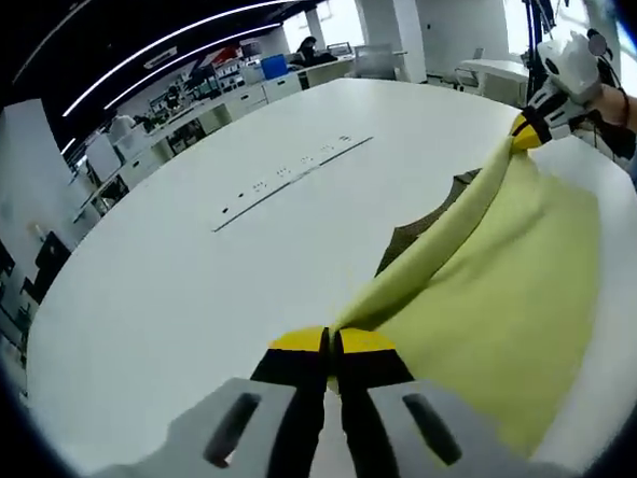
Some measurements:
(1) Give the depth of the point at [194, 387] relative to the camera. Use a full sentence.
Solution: The scene depth at the point at [194, 387] is 14.5 cm.
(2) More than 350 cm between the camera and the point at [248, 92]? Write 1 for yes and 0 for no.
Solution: 0
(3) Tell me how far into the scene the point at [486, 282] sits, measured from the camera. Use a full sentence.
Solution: The point at [486, 282] is at a depth of 13.2 cm.
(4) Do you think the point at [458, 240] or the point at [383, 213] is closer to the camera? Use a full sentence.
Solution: Of the point at [458, 240] and the point at [383, 213], nearest the camera position is the point at [458, 240].
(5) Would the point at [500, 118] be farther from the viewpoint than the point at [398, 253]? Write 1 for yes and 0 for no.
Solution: 1
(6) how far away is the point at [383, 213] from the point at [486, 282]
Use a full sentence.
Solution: A straight line from the point at [486, 282] to the point at [383, 213] would be 12.5 cm long.
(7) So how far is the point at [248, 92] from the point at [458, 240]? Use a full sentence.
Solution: distance from the point at [248, 92] to the point at [458, 240] is roughly 220.7 cm
